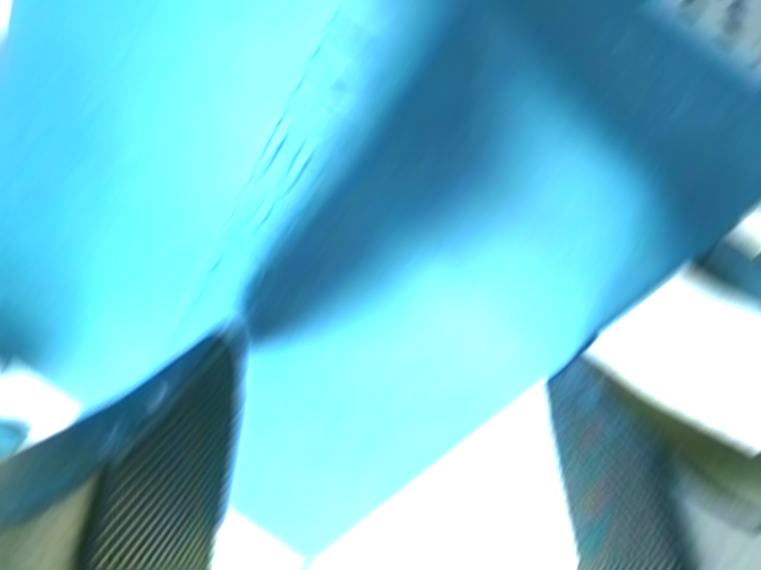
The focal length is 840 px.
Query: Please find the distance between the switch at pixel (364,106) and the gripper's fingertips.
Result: Approx. 0.054 m.
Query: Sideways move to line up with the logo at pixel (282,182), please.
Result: Left 0.016 m.
